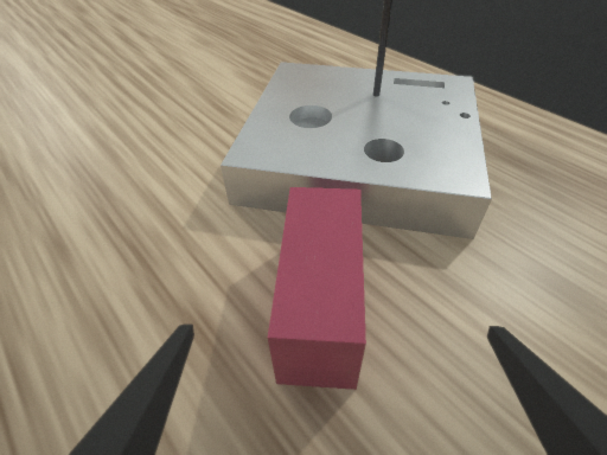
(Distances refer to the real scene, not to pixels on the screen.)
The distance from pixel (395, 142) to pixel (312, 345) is 143 mm.
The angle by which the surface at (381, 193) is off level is 90 deg.
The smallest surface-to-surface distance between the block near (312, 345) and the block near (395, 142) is 18 mm.
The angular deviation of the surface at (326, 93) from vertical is 90 deg.
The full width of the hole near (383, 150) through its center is 23 mm.
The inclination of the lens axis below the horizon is 47 deg.
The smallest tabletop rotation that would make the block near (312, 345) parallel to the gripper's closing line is 86 deg.
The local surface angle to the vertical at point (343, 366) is 0 deg.
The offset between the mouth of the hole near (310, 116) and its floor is 10 mm.
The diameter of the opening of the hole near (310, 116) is 28 mm.
